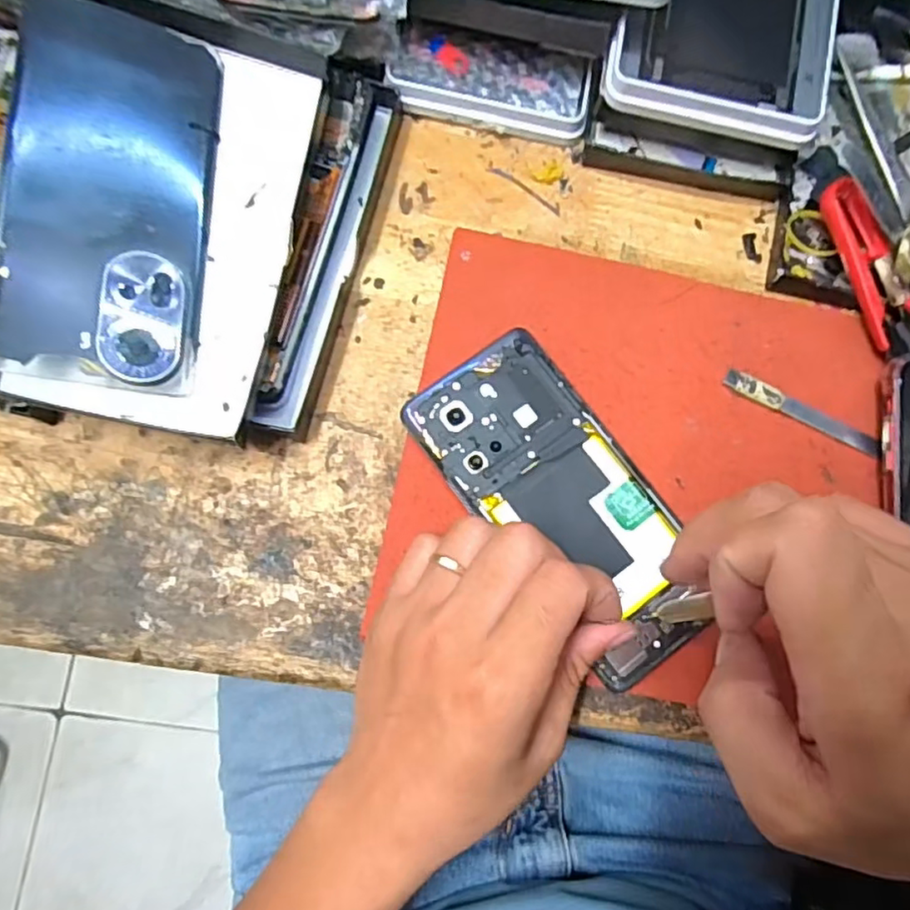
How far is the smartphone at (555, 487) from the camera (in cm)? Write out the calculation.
Edges: (455, 368), (677, 652)
Actual size across the view ≈ 16.3 cm
Apparent size = √((677 - 455)² + (652 - 368)²) = 360 px
Focal length ≈ 620 px
Distance = focal length · actual size / apparent size = 620 · 16.3 / 360 = 28.1 cm
